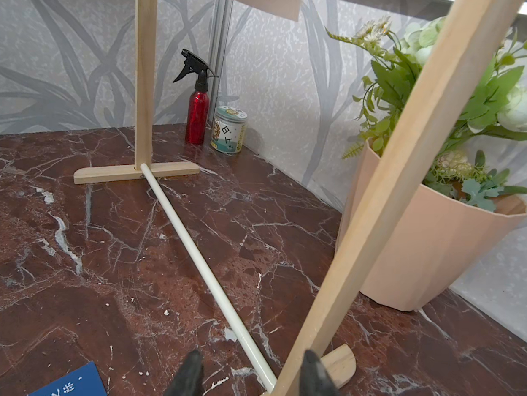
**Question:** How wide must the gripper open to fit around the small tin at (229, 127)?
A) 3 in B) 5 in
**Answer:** A

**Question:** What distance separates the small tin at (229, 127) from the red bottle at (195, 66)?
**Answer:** 6 in.

